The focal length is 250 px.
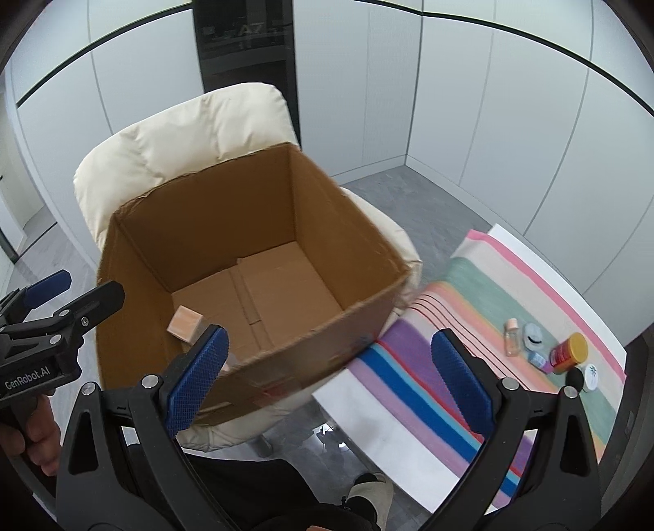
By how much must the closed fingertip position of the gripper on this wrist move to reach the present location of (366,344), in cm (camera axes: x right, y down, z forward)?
(5.0, 8.2, 19.7)

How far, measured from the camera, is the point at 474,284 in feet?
1.298

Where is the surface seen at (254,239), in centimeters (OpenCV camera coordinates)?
(-13.7, -3.4, 45.2)

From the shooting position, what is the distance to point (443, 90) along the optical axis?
101.3 cm

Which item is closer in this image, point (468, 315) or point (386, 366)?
point (386, 366)

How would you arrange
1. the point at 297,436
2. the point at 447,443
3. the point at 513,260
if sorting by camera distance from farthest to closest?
the point at 297,436
the point at 513,260
the point at 447,443

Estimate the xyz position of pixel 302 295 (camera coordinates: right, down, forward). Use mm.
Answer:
(-44, 67, 433)

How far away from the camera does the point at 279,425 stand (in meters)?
0.624

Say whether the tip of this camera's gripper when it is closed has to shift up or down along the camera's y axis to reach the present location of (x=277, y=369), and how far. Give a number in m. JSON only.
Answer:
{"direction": "down", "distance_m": 0.059}

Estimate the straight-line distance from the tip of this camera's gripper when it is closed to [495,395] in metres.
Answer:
0.089

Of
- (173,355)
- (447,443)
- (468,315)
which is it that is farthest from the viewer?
(468,315)

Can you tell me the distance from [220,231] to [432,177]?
138.5 cm

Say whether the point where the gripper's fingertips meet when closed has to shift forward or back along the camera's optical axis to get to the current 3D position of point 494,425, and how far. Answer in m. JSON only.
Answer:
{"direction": "back", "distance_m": 0.081}

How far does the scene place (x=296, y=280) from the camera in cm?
45.3

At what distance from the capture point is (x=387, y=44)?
87.7cm

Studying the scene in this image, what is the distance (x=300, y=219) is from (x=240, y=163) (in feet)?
0.502

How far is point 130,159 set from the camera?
363 millimetres

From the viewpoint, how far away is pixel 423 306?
0.370 m

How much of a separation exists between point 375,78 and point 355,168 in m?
0.532

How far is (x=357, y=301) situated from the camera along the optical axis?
1.134ft

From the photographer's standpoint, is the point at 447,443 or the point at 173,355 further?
the point at 173,355

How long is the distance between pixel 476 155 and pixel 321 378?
1.280m

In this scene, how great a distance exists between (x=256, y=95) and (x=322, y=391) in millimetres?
574

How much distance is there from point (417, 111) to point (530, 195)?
806 mm

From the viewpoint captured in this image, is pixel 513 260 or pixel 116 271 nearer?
pixel 116 271

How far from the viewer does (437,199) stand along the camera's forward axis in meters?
1.317

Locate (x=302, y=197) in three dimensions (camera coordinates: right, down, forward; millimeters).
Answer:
(-41, -96, 391)
